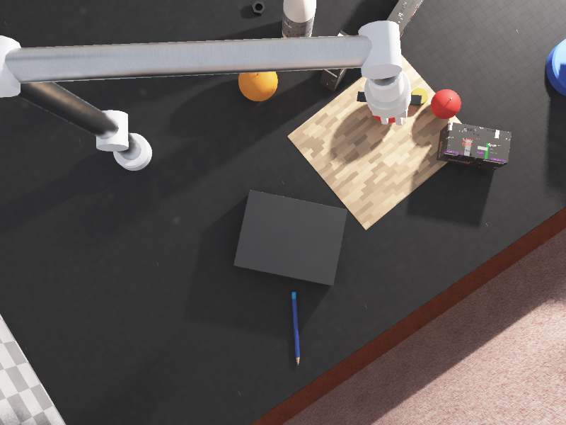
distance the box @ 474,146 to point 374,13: 36.7 cm
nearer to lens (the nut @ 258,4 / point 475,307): the nut @ 258,4
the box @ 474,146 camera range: 116.0 cm
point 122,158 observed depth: 117.4 cm
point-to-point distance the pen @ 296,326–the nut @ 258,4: 68.8 cm
